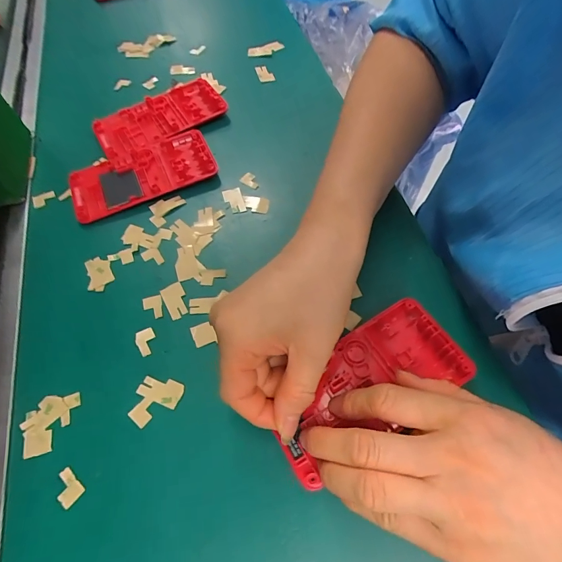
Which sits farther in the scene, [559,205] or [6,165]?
[6,165]

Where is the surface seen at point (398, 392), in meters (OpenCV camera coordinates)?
(0.059, 0.056, 0.187)

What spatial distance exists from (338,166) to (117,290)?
18.1cm

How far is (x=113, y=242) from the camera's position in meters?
0.297

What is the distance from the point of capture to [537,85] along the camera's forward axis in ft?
0.641

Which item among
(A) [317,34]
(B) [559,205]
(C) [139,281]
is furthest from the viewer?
(A) [317,34]

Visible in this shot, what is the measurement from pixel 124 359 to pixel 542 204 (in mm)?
261

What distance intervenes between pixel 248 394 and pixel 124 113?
1.029 feet

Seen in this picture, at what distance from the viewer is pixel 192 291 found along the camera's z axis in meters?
0.273

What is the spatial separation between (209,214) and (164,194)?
4.3cm

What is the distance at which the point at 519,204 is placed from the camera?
8.07 inches

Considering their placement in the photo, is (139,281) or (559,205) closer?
(559,205)

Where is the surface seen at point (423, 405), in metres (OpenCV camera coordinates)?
(0.068, 0.060, 0.179)

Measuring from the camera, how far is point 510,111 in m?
0.211

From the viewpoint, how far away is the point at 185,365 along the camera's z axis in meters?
0.243

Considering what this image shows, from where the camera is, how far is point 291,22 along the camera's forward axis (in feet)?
2.326

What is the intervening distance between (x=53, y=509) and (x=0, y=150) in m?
0.270

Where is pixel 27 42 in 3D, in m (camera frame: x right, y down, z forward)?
(-0.315, -0.296, 0.464)

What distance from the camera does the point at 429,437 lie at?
0.172 meters

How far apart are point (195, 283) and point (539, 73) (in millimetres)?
239

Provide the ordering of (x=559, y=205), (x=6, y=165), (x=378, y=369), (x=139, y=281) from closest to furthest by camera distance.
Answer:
(x=559, y=205) → (x=378, y=369) → (x=139, y=281) → (x=6, y=165)

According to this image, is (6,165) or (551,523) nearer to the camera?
(551,523)

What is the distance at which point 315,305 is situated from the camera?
19.1 centimetres
